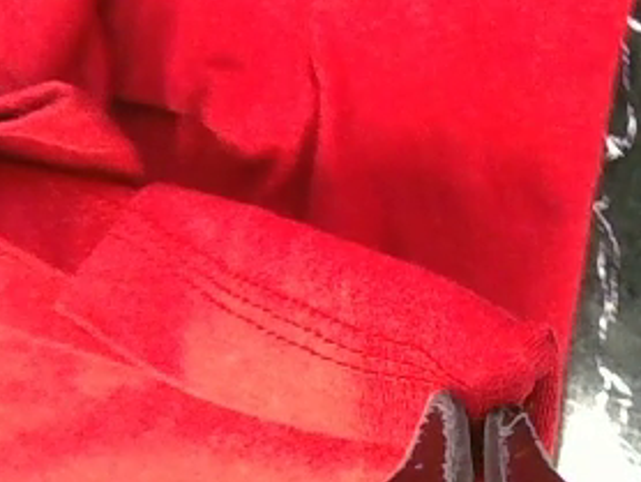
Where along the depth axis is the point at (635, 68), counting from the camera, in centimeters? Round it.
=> 20
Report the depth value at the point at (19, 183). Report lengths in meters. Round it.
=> 0.22
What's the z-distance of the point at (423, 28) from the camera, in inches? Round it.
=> 8
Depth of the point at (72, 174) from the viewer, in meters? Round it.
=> 0.22
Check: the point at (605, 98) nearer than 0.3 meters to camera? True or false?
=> true
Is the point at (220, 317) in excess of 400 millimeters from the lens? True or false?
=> false
